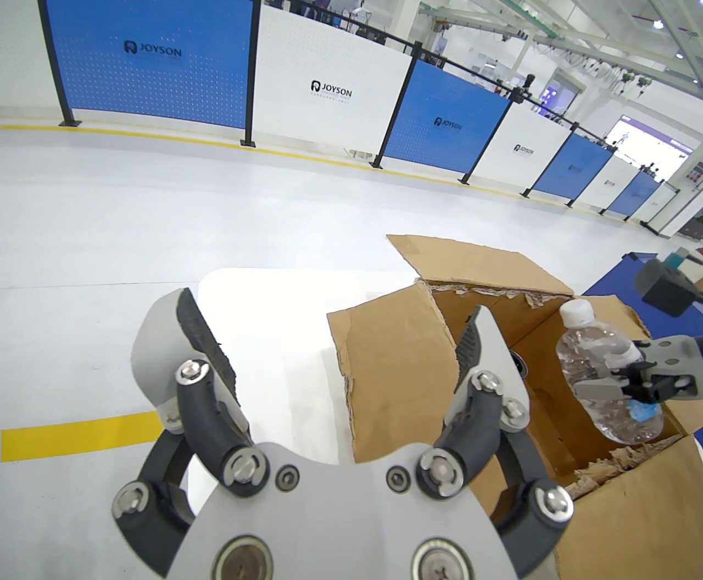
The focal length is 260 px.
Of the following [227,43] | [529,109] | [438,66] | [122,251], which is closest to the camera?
[122,251]

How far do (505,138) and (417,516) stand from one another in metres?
4.676

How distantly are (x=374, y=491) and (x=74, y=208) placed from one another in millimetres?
1973

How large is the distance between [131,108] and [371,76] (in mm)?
2137

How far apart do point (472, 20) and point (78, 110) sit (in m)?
6.363

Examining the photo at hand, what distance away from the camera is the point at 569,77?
189.26 inches

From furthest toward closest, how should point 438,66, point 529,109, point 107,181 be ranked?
point 529,109
point 438,66
point 107,181

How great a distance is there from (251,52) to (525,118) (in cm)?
352.9

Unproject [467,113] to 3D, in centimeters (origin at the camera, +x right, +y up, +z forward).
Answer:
(151.5, 220.2, 304.6)

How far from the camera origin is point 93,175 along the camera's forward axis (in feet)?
5.041

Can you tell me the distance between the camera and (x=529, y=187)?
432.3 cm

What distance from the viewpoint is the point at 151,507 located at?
0.224ft

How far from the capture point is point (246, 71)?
6.898 feet

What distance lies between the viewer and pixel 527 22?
427.1 centimetres

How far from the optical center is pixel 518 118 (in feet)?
10.971

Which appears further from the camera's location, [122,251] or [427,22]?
[427,22]

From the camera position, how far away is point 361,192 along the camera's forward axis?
2.459 m

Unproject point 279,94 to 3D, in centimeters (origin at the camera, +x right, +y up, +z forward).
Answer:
(-56.1, 182.2, 229.9)

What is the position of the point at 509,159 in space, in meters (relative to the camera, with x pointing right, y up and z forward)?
(2.492, 2.046, 3.774)

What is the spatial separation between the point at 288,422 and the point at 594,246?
509.4cm

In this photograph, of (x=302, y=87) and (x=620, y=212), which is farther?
(x=620, y=212)

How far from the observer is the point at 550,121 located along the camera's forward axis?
11.592 feet

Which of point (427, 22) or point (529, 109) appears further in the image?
point (427, 22)
